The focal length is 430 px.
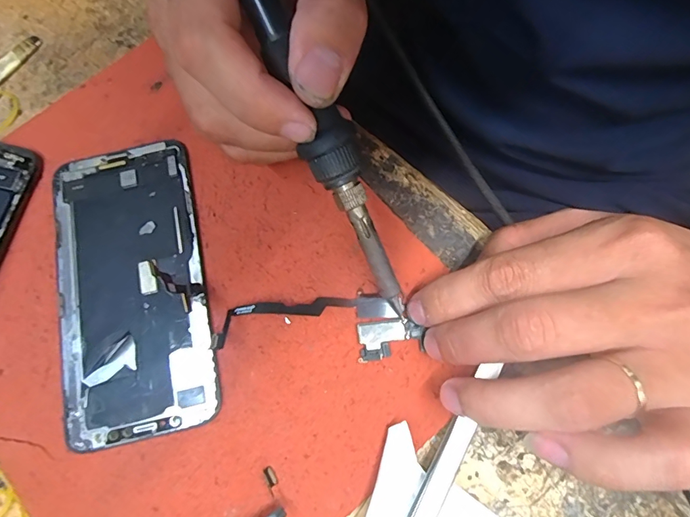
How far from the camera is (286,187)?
0.214 m

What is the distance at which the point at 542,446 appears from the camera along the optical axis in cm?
14.1

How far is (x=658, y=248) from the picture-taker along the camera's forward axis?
142 mm

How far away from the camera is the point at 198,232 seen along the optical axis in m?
0.208

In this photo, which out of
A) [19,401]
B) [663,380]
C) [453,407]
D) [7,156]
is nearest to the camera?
[663,380]

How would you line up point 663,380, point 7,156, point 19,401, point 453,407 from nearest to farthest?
point 663,380 → point 453,407 → point 19,401 → point 7,156

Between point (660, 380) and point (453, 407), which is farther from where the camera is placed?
point (453, 407)

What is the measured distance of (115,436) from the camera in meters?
0.182

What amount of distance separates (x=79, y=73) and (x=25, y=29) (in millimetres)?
50

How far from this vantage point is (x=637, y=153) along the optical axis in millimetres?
304

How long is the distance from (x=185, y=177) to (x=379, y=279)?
0.113 m

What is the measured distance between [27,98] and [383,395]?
252 mm

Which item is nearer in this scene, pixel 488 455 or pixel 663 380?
pixel 663 380

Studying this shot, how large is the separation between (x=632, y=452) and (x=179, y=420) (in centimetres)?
16.7

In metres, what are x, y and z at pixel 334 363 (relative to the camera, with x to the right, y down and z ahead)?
(-0.005, 0.047, 0.190)

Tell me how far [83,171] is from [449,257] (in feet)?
0.621

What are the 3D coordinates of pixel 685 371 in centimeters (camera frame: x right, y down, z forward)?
(10.9, 3.6, 13.6)

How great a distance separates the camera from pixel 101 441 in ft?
0.594

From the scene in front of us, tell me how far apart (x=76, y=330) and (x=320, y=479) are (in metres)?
0.128

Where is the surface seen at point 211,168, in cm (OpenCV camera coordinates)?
(-6.9, -4.6, 21.9)

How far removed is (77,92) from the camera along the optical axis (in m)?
0.234

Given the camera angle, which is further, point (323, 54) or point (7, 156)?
point (7, 156)

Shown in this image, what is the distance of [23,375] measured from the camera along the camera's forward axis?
0.633 ft
